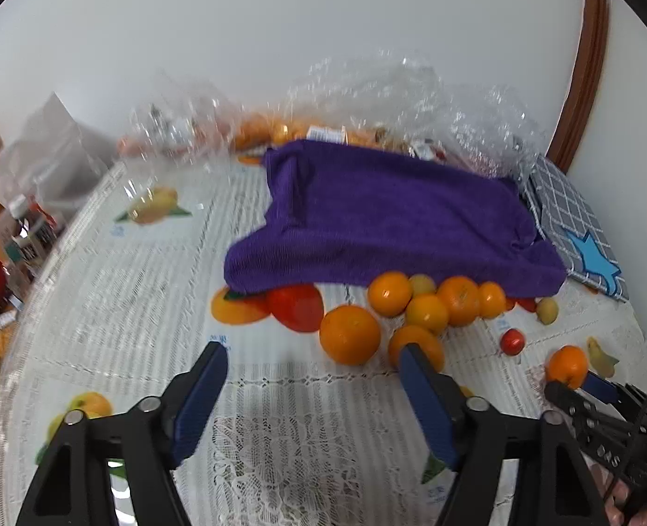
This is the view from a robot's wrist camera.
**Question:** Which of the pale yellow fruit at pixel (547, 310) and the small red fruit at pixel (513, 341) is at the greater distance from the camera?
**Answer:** The pale yellow fruit

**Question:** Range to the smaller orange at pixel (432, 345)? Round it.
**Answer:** Roughly 7 inches

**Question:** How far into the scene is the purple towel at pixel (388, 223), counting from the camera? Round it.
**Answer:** Roughly 12 inches

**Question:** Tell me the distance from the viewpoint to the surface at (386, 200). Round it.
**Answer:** Roughly 13 inches

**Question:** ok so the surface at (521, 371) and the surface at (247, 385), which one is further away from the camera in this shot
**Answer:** The surface at (521, 371)

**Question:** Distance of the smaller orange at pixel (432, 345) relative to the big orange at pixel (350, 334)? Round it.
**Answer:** Roughly 2 inches

